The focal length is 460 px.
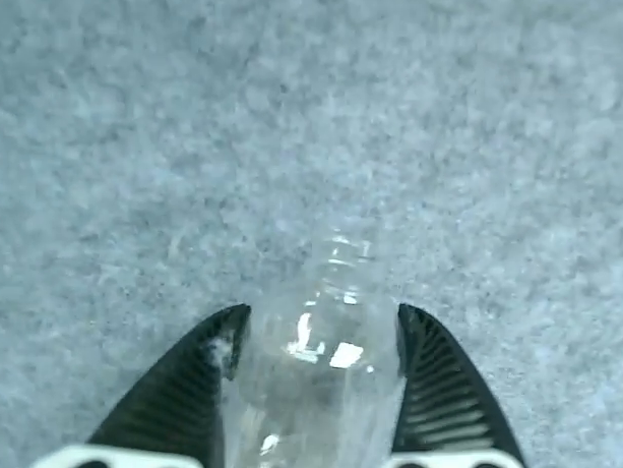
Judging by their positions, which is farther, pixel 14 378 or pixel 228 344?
pixel 14 378

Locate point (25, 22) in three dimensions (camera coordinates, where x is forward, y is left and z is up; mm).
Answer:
(108, 67, 49)

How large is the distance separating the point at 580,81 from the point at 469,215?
0.041m

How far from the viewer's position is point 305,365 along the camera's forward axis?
0.432ft

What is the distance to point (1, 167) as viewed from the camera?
0.120m

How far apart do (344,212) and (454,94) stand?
4.0cm

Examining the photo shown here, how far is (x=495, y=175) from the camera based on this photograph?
0.388 feet

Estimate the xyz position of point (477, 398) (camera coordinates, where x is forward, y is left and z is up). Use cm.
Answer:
(8.8, -3.2, -3.2)

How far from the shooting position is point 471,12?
0.348 ft

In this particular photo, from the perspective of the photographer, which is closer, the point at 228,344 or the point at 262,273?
the point at 228,344

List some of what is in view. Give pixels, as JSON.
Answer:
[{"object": "clear plastic bottle", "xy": [327, 386]}]

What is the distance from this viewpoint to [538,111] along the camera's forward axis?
11.3 centimetres

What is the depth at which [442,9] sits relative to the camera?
10.6 cm

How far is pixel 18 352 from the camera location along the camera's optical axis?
0.138 metres

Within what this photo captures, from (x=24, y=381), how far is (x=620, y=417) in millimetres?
185

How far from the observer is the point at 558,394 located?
14.0 cm

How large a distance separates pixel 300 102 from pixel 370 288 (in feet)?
0.177
